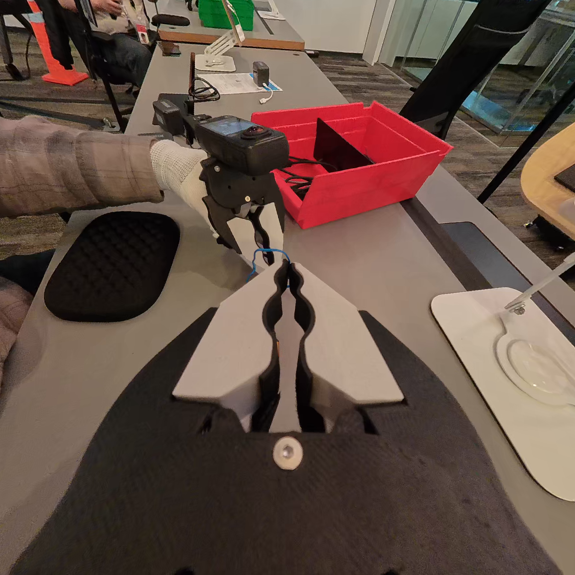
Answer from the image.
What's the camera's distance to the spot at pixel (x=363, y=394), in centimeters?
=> 6.5
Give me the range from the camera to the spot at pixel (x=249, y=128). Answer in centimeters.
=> 19.6
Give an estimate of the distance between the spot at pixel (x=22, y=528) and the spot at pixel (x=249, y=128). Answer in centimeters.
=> 35.3
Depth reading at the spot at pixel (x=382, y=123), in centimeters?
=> 50.3
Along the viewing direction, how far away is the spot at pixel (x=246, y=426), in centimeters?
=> 22.6
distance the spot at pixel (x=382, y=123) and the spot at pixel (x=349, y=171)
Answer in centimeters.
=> 27.2
